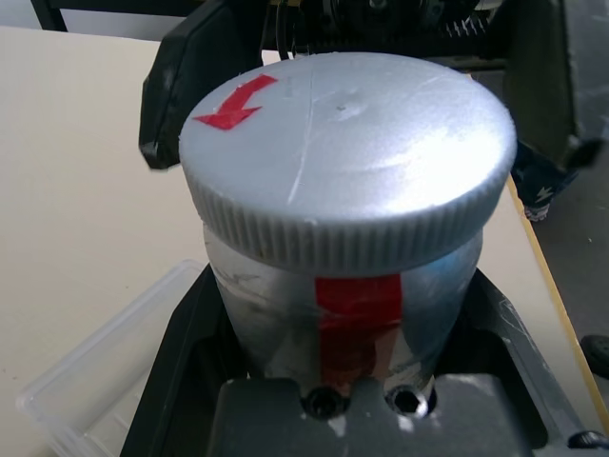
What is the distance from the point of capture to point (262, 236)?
5.7 cm

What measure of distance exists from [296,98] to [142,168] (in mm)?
345

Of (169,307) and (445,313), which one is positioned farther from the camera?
(169,307)

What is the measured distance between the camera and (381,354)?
7.4 centimetres

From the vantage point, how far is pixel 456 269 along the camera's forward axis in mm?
66

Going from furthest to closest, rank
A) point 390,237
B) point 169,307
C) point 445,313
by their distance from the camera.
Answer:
point 169,307 > point 445,313 > point 390,237

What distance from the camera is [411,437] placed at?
54 millimetres

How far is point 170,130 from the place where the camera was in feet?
0.304

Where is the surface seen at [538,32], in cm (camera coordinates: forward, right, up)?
(8.8, 5.5, 4.7)

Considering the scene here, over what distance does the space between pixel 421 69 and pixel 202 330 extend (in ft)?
0.239

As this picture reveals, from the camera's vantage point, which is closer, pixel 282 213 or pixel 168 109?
pixel 282 213

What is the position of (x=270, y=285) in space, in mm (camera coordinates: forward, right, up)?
(65, -6, -9)

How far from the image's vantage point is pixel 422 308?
6.8 centimetres

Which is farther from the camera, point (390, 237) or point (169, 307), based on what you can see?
point (169, 307)

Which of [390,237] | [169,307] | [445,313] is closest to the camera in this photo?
[390,237]

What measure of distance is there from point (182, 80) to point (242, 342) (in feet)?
0.222

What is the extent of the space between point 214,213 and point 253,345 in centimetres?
3.5

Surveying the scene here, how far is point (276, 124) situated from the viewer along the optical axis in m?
0.068

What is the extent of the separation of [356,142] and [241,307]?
0.127 ft

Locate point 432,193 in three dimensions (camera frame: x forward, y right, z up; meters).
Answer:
(0.054, 0.018, 0.005)

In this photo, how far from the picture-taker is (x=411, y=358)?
3.08 inches

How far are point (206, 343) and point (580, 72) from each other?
0.303ft

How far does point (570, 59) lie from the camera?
0.242ft
